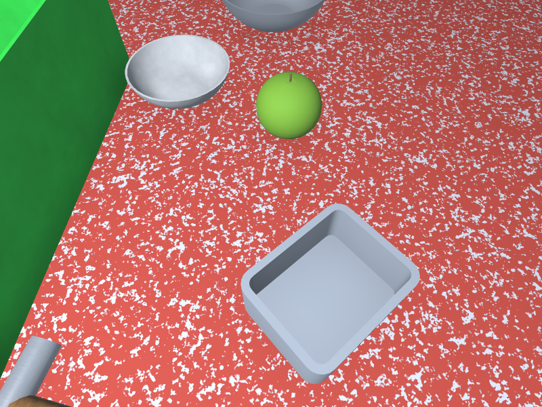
Where along the depth axis is point 310,264, counting from the camera? (Unit: inches) Digits only.
15.5

the bowl at 177,70 or the bin at 326,290 nearer to camera
bin

Find the depth of point 291,363. (Unit: inches) Digits only.
13.1

Depth of point 93,43 from the viewer? (Unit: inches) Digits only.
17.7

